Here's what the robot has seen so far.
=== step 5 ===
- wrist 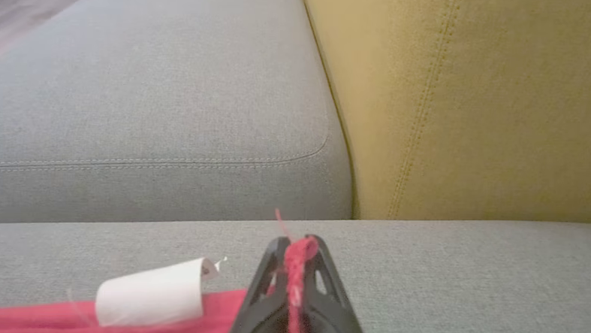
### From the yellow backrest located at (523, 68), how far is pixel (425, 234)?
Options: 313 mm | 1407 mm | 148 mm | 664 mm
148 mm

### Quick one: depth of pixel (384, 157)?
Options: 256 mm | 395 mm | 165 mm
395 mm

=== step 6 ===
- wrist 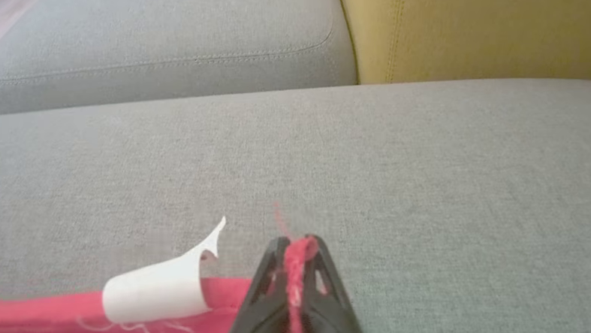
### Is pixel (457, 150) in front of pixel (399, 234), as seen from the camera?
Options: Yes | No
No

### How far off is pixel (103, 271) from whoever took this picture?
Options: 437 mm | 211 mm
211 mm

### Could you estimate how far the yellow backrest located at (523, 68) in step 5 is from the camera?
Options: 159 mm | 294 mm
294 mm

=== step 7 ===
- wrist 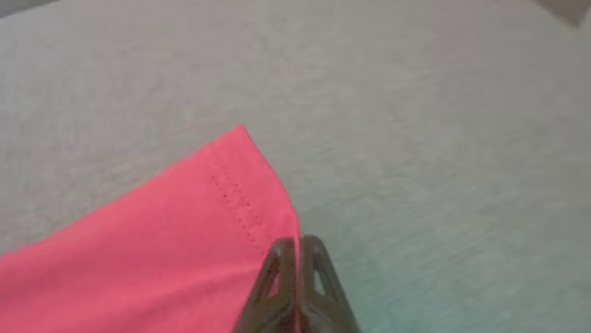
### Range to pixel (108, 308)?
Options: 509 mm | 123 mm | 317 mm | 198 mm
123 mm

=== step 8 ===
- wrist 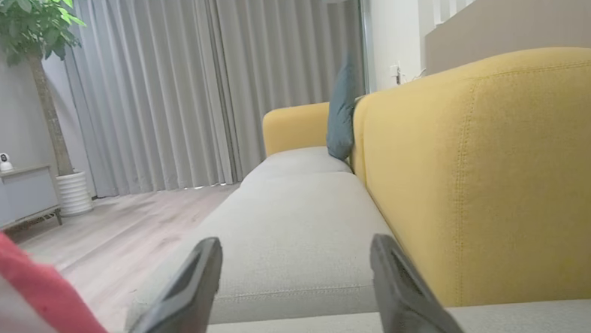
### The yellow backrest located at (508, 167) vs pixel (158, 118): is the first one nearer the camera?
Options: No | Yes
Yes

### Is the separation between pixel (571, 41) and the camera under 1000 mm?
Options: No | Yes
Yes

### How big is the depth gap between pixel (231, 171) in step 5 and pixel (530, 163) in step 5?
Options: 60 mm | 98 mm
60 mm

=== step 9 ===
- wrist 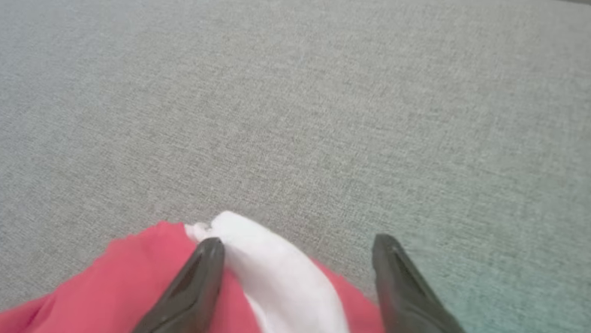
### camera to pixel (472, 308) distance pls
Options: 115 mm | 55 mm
115 mm

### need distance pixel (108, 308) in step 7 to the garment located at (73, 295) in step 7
14 mm

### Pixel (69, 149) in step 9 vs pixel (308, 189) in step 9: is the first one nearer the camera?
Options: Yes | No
No

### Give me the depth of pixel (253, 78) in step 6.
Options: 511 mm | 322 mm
511 mm

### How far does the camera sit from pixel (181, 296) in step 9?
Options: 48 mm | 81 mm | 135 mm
81 mm

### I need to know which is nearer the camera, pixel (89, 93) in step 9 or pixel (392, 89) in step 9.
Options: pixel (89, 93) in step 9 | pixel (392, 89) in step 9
pixel (392, 89) in step 9

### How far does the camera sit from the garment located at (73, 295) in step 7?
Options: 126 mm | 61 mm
126 mm

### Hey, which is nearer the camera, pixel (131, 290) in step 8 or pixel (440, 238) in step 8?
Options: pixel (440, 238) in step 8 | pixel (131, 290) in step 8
pixel (440, 238) in step 8

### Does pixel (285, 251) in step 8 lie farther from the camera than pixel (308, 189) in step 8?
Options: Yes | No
No

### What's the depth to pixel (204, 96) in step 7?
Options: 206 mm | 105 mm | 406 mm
206 mm

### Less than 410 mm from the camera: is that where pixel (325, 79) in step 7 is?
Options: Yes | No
Yes

